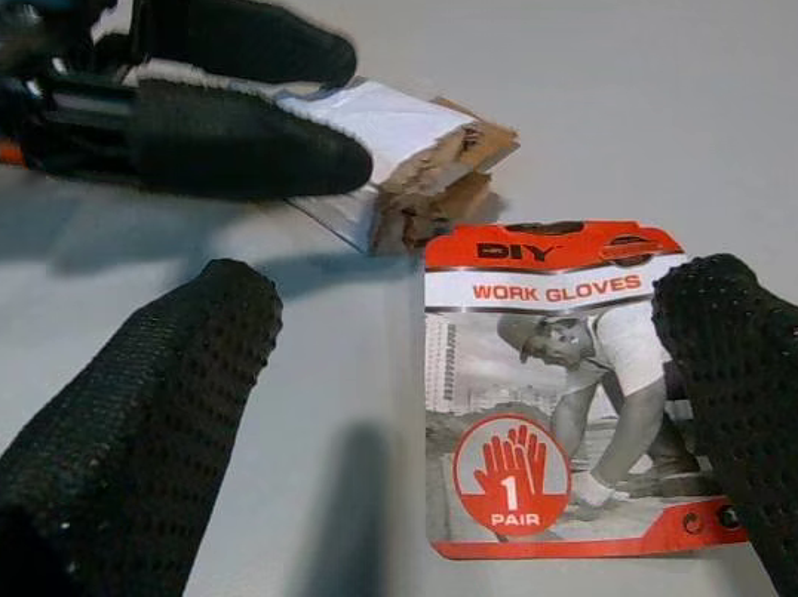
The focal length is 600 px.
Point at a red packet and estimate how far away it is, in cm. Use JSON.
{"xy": [562, 452], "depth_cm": 12.1}
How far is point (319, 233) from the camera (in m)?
0.185
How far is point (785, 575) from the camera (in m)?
0.069
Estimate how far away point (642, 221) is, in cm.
17.2
